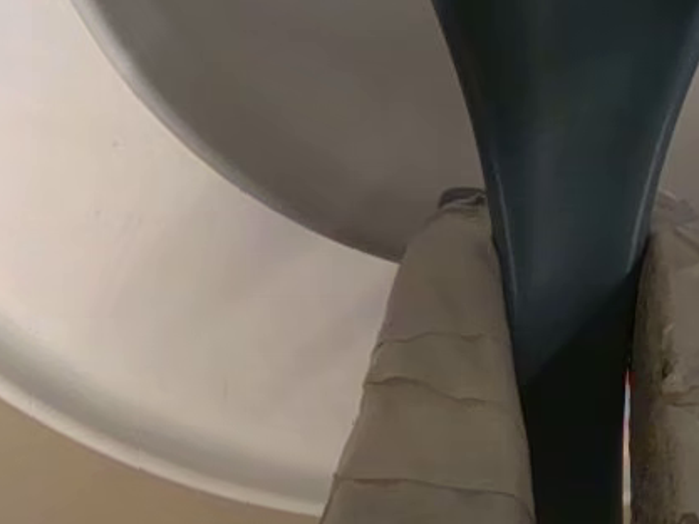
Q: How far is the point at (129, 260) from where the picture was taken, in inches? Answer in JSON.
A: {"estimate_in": 8.5}
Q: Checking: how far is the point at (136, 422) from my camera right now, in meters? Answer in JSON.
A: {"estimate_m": 0.239}
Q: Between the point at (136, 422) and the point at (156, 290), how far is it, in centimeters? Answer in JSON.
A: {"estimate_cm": 3.5}
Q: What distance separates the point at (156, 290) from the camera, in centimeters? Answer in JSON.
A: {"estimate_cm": 22.2}
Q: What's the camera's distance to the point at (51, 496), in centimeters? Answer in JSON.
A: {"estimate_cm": 27.6}
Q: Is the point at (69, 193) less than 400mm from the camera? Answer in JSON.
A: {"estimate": true}
